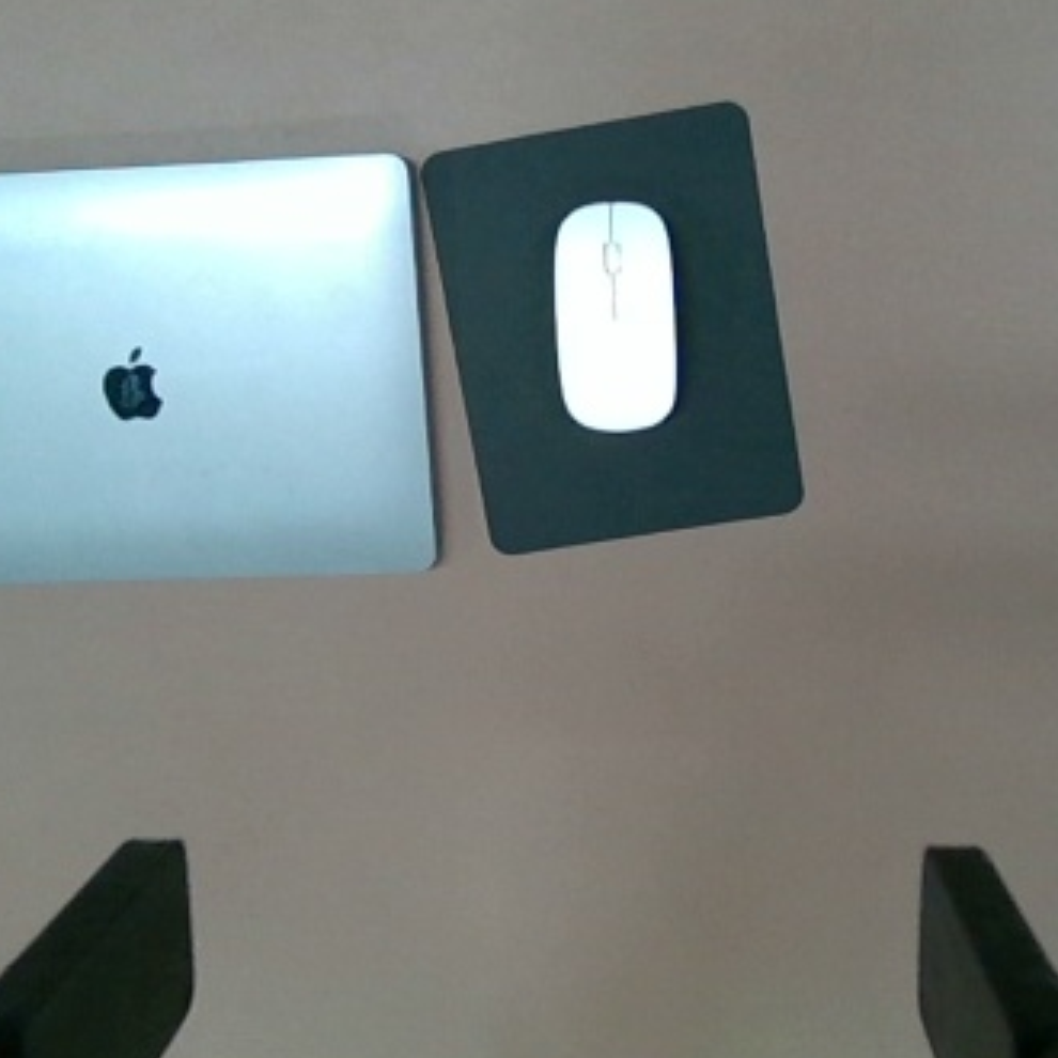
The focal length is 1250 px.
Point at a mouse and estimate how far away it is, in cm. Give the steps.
Location: (610, 264)
Edges: (609, 202), (621, 430)
Apparent span = sqrt((621 - 609)^2 + (430 - 202)^2) = 228 px
True span: about 11.1 cm
Distance from the camera = focal length * true span / apparent span = 1250 * 11.1 / 228 = 60.9 cm
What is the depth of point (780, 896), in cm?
67.8
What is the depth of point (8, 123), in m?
0.623
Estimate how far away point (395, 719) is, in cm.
66.8
